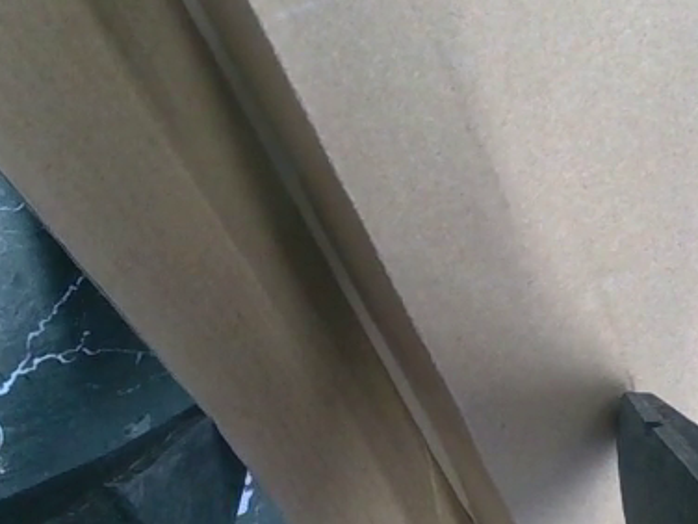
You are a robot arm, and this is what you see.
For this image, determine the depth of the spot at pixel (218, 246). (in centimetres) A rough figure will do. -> 13 cm
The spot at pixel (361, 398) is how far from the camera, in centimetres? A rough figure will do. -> 16 cm
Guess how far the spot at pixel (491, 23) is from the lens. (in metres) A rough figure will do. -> 0.11 m
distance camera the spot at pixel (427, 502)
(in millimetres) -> 180 mm
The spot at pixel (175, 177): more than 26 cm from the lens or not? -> no
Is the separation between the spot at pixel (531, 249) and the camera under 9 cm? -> no
